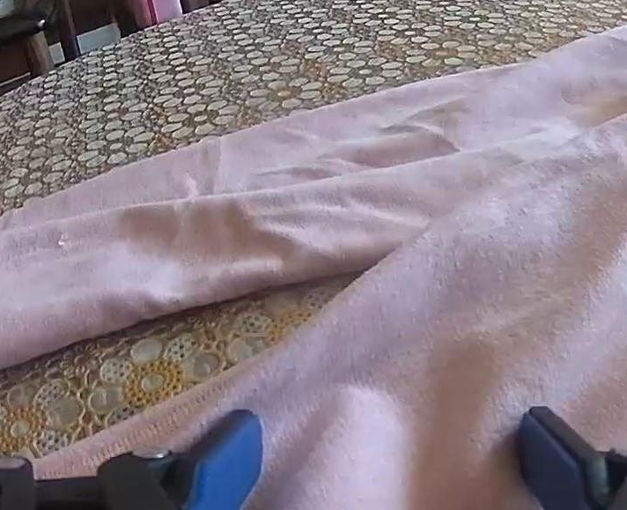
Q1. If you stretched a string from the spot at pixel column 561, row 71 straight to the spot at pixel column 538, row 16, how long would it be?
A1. about 139 mm

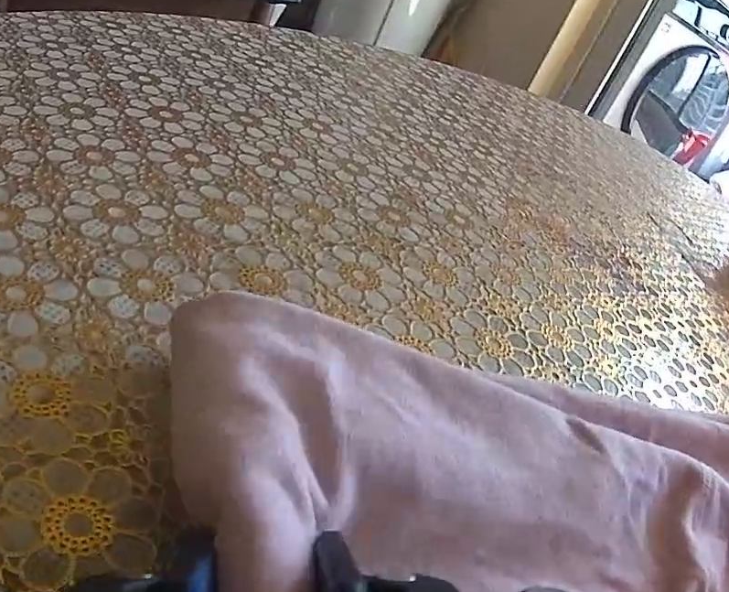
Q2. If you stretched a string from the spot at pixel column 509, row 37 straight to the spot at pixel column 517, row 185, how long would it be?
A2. about 1407 mm

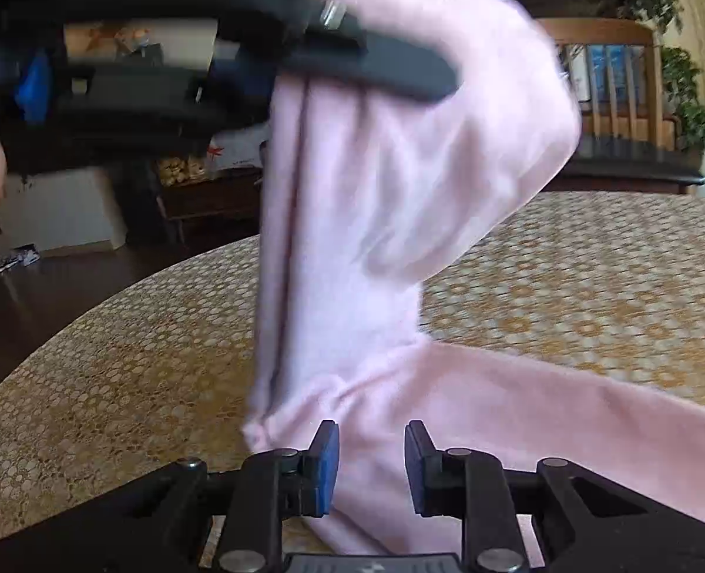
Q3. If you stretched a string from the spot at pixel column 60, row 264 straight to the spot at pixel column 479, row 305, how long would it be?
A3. about 3764 mm

